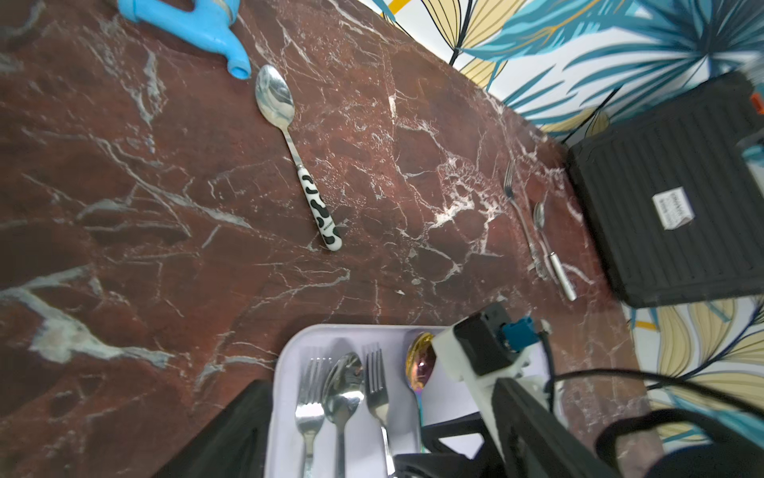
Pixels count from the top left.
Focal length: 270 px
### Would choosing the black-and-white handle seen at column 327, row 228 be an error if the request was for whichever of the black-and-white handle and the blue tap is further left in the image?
yes

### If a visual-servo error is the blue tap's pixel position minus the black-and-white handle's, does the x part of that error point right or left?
left

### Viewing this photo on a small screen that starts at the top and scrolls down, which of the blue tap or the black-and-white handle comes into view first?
the blue tap

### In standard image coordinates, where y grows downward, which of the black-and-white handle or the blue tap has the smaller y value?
the blue tap

